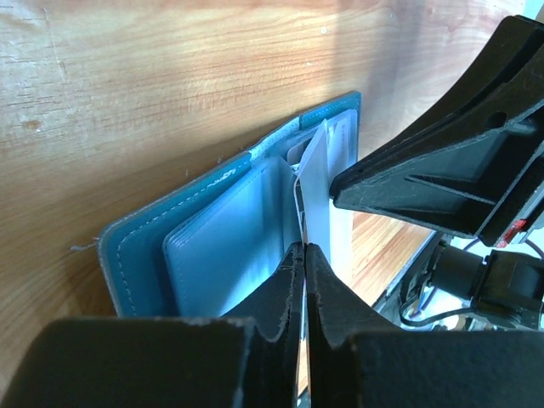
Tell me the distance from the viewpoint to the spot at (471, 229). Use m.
Around 0.18 m
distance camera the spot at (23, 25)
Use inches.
Around 3 in
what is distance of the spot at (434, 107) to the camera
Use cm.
Around 18 cm
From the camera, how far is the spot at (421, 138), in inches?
Around 7 in
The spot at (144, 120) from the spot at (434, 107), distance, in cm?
Around 14 cm
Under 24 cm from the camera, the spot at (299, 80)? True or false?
True
